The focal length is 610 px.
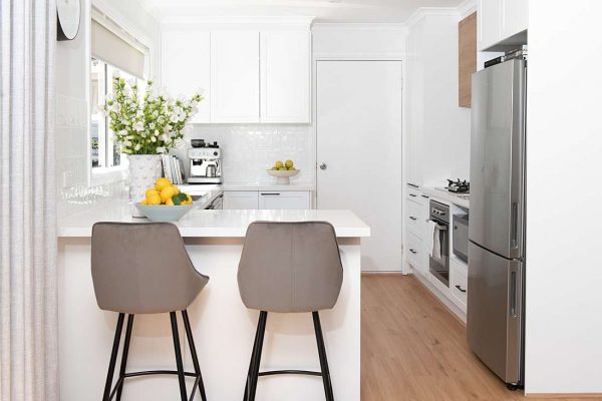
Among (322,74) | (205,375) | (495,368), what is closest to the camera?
(205,375)

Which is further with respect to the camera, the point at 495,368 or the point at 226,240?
the point at 495,368

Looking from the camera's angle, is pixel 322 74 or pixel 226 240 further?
pixel 322 74

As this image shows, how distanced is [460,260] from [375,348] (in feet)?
3.38

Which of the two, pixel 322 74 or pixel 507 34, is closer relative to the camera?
pixel 507 34

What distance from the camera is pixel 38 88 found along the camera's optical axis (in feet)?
7.95

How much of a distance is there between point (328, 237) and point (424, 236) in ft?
11.0

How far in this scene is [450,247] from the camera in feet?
15.6

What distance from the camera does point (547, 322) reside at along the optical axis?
3.23 metres

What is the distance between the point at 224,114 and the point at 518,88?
3349 mm

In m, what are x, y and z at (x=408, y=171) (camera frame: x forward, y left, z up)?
(6.32, -1.11, 0.30)

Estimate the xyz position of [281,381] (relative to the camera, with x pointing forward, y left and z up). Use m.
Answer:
(2.93, 0.09, -0.87)

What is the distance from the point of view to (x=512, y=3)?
3438 mm

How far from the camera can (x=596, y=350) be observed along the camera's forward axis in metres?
3.24

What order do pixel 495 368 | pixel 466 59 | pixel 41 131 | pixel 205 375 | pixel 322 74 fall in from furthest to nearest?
pixel 322 74
pixel 466 59
pixel 495 368
pixel 205 375
pixel 41 131

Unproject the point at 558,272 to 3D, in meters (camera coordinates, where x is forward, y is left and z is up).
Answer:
(3.22, -1.35, -0.38)

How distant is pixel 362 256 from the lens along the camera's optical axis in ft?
21.4

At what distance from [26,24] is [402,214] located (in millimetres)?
4761

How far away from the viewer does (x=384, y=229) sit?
647 centimetres

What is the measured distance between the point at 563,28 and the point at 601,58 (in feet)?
0.83

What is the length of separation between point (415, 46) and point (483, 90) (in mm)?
2574

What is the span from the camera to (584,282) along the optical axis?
10.6ft

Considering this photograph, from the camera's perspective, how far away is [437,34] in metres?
5.72
